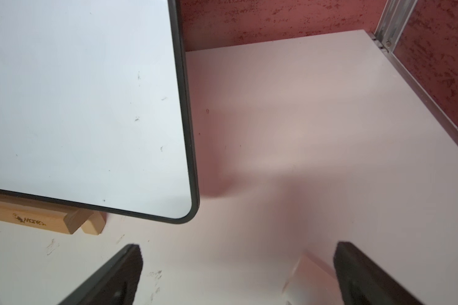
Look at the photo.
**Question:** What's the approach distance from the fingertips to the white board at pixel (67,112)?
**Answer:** 84 mm

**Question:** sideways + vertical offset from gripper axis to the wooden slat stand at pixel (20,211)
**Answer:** left by 199 mm and down by 54 mm

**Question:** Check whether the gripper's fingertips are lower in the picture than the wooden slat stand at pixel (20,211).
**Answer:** yes

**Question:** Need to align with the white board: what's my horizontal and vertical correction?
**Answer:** left by 128 mm and up by 34 mm

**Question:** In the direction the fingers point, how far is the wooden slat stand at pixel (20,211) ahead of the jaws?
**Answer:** 78 mm

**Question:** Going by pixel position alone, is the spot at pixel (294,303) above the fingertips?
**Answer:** no

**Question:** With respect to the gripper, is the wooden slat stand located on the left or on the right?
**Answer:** left

